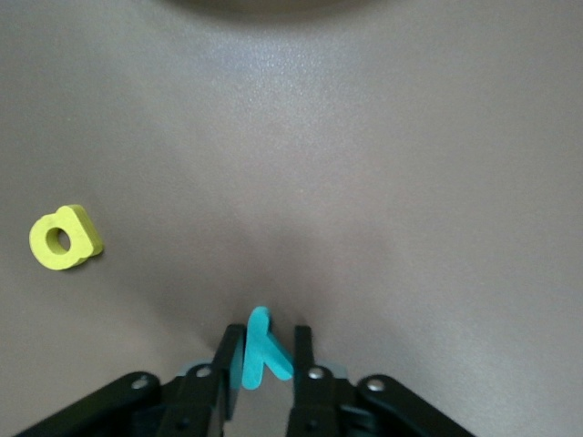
Give me the depth of the surface at (148, 132). 15.1 centimetres
If I'm looking through this camera, how far away is the surface at (271, 277)? 15.5 centimetres
Camera-to-surface at (565, 278) range? 15.5 centimetres
Need depth of the surface at (32, 49) from the camera. 14.9 centimetres
